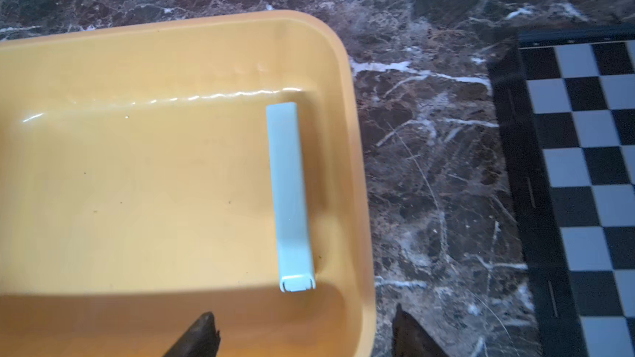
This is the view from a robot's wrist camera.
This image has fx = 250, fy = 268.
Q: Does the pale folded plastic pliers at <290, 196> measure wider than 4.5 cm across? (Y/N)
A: N.
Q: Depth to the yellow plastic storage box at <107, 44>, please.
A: 19.5 cm.
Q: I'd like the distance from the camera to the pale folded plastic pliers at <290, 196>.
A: 19.3 cm.
